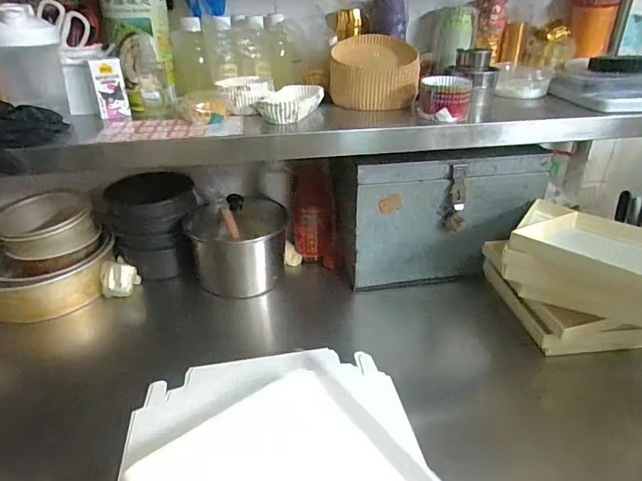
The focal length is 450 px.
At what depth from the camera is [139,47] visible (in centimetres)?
71.4

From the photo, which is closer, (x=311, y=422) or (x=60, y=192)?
(x=311, y=422)

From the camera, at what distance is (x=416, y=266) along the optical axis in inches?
33.14

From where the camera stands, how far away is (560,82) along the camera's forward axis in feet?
2.624

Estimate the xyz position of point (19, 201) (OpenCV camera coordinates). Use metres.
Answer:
(-0.568, -0.073, 0.852)

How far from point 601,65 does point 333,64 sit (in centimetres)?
45.7

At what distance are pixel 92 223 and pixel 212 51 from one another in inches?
15.19

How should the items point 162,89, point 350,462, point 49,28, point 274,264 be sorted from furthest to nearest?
point 274,264 > point 162,89 > point 49,28 > point 350,462

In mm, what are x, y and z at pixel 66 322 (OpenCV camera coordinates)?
(-507, 163, 902)

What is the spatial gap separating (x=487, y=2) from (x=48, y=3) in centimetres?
73.0

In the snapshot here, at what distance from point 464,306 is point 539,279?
25.1 centimetres

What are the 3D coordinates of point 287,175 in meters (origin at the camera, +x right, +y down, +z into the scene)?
(-0.066, -0.128, 0.886)

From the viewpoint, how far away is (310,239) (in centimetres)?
89.7

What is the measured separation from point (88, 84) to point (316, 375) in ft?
1.881

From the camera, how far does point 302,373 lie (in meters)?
0.593

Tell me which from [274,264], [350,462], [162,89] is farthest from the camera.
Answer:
[274,264]

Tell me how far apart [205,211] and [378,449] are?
57.3 centimetres

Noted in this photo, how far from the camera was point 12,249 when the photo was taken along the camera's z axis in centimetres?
77.5

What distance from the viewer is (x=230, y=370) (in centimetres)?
65.4

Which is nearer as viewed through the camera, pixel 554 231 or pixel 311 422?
pixel 311 422

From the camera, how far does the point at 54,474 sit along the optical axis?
1299 millimetres

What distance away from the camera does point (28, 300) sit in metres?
0.743

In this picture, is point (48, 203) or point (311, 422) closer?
point (311, 422)
